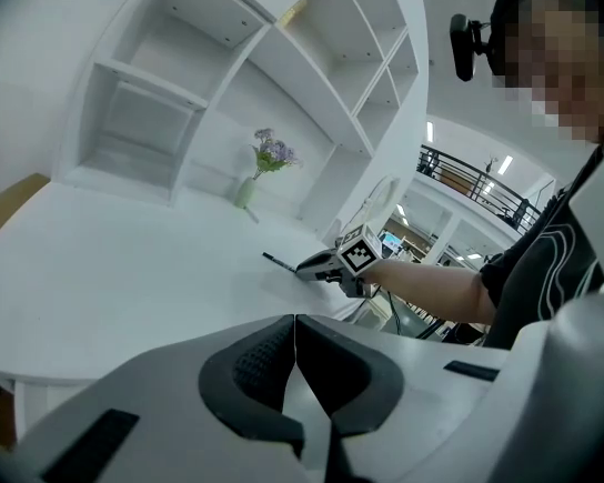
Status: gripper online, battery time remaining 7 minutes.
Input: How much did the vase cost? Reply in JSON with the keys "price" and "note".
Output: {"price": null, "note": "The photo doesn't show what the vase cost."}
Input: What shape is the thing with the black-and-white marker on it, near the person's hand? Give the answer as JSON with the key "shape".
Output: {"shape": "cube"}
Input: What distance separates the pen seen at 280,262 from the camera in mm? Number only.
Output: 440
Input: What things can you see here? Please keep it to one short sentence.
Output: A white desk with shelves, a vase of flowers, a dark pen-like stick, and a person using a hand-held gripper.
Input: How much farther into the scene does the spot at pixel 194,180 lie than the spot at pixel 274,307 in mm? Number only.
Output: 264
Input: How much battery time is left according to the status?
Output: 7 minutes
